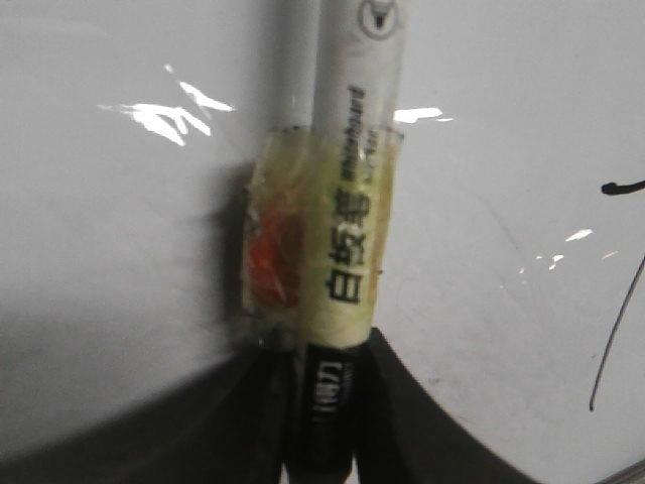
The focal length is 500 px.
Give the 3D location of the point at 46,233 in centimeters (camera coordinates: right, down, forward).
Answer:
(-5.1, 0.2, 9.2)

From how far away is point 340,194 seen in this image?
0.08 meters

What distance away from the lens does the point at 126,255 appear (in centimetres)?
9.9

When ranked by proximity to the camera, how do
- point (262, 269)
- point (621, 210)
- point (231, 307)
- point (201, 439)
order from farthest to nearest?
point (621, 210) > point (231, 307) > point (262, 269) > point (201, 439)

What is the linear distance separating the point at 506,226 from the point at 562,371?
0.222 feet

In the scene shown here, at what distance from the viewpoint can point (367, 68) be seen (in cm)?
7.9

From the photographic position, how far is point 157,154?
96 millimetres

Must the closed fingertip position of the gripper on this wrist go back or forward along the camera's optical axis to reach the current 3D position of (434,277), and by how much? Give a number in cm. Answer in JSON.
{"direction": "forward", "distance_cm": 2.0}

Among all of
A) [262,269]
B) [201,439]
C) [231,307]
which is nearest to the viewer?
[201,439]

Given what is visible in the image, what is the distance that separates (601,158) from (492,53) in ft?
0.18

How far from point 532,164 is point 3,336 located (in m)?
0.13

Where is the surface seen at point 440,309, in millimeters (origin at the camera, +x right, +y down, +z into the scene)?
(33, 25, 141)

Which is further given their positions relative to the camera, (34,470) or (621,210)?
(621,210)

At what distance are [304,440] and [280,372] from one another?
12 mm

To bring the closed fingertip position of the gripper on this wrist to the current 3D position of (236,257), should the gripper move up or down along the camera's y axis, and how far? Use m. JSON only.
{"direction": "up", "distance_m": 0.025}

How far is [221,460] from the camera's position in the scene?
0.07 meters

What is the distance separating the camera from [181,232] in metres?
0.10

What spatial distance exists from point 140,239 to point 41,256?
1.7 cm

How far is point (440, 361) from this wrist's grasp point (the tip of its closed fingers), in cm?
4.7

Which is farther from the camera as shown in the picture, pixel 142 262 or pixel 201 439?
pixel 142 262

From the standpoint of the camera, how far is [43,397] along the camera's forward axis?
0.10 meters

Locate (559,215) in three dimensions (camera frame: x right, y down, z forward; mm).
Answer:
(71, -2, 149)

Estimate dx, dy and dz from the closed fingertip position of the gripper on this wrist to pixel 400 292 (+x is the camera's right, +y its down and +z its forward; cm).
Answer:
(2.1, -1.4, 1.6)

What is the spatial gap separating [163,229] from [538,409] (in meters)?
0.15

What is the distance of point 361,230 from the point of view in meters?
0.08

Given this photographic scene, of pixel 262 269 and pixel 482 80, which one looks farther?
pixel 482 80

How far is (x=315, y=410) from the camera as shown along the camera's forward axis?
0.09 meters
